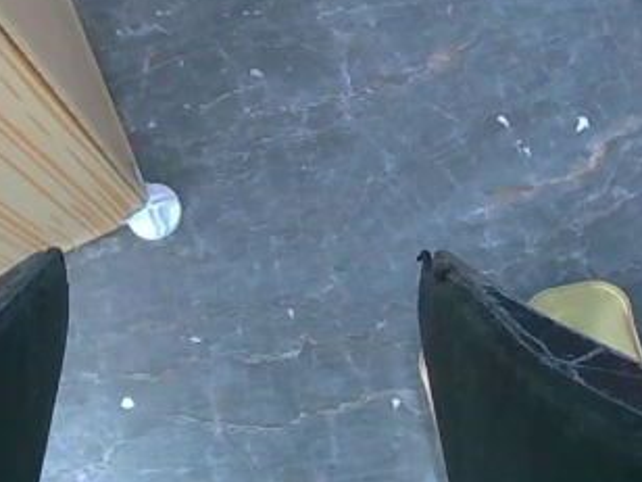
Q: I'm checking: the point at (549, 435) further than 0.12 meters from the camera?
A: No.
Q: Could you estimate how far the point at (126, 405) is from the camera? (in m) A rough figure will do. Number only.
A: 0.48
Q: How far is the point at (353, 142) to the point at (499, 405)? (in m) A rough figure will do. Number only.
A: 0.42
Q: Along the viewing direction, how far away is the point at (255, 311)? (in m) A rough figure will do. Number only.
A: 0.49
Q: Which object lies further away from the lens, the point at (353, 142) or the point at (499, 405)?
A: point at (353, 142)
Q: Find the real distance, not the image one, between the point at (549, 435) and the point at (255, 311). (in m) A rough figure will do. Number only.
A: 0.41
